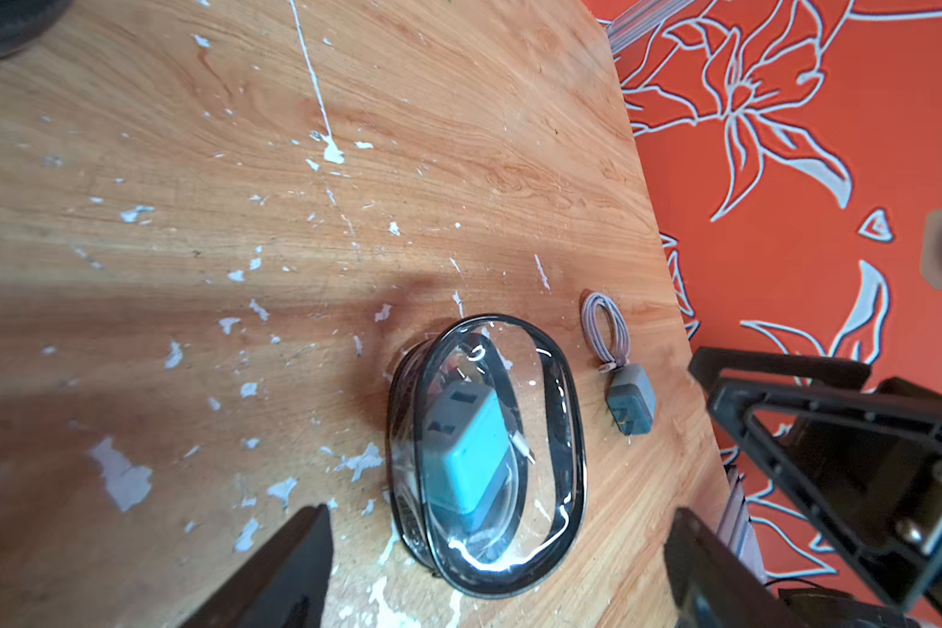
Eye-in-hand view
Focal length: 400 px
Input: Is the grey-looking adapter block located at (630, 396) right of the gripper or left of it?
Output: right
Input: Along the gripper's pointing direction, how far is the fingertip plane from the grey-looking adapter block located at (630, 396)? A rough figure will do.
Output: 8 inches
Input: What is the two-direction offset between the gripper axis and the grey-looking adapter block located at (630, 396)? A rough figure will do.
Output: right by 4 inches, down by 5 inches
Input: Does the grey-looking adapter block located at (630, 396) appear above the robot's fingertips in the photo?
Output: yes
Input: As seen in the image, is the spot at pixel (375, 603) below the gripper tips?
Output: yes
